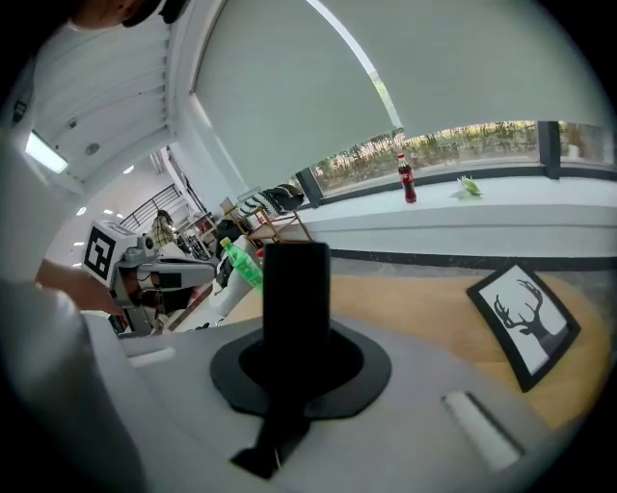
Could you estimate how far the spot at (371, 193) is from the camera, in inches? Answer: 38.0 inches
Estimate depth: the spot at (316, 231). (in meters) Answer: 1.171 meters
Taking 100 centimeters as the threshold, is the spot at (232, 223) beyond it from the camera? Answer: Yes
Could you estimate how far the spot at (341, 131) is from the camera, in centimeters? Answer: 72.1 centimeters
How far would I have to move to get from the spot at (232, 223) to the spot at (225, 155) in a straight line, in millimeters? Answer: 906 millimeters
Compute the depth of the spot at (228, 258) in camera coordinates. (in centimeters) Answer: 144.9 centimeters
